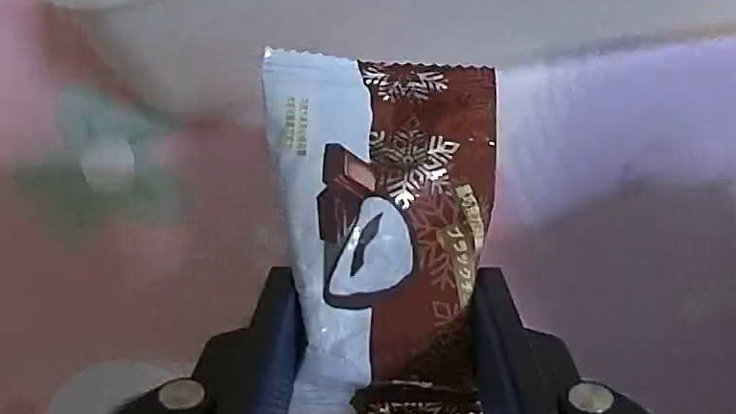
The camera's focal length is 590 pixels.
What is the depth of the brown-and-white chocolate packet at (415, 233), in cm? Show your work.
Actual span ≈ 3.9 cm
Opposite edges: (289, 233), (485, 233)
Apparent span = 485 - 289 = 196 px
Depth = focal length × actual span / apparent span = 590 × 3.9 / 196 = 11.7 cm
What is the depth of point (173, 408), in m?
0.072
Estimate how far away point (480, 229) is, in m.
0.118
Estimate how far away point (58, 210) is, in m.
0.190
